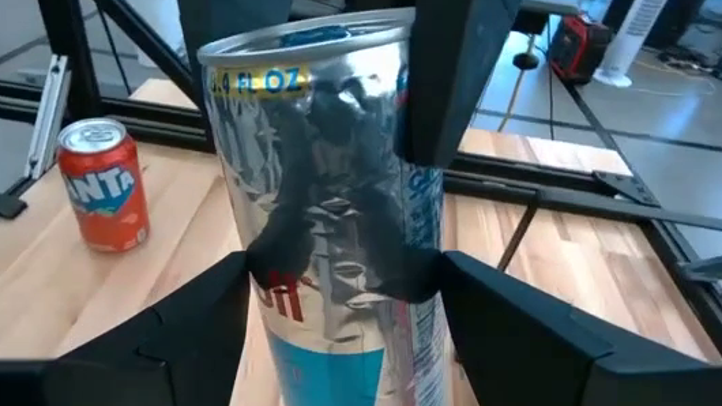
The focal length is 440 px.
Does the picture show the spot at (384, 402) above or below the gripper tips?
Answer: Below.
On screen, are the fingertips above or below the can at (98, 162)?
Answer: Below.
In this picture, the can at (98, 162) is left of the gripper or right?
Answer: Left.
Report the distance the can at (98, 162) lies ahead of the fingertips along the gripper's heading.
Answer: 25.8 centimetres.
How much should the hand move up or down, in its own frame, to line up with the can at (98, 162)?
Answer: Down: 5.1 centimetres.
